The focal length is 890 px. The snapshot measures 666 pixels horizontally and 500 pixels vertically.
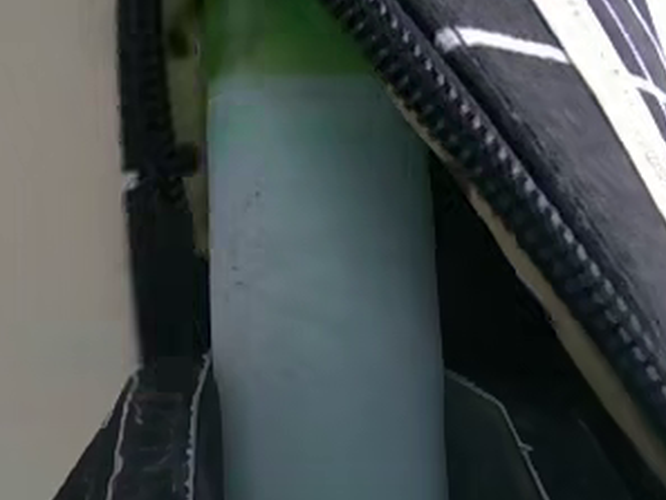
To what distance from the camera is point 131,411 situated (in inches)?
3.02

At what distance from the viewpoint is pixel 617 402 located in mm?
70

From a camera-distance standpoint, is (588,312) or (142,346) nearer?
(588,312)

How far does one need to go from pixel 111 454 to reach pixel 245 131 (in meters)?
0.038

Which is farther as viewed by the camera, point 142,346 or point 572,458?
point 142,346

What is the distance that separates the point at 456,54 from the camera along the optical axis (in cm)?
7.2

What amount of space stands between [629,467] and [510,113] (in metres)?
0.030

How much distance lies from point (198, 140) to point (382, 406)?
3.8cm

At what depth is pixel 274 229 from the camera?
0.294ft

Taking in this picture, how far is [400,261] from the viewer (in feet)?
0.289

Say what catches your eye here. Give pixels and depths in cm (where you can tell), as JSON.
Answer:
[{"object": "grid pouch", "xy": [599, 39]}, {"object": "light-green highlighter", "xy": [324, 397], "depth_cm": 8.5}]

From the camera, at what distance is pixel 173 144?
10.2 centimetres

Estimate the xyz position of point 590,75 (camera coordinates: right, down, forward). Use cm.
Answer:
(2.4, -1.7, 8.7)

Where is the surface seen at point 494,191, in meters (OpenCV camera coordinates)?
(0.012, -0.004, 0.070)

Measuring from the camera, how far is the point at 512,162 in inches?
2.72

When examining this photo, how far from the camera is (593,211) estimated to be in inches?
2.81
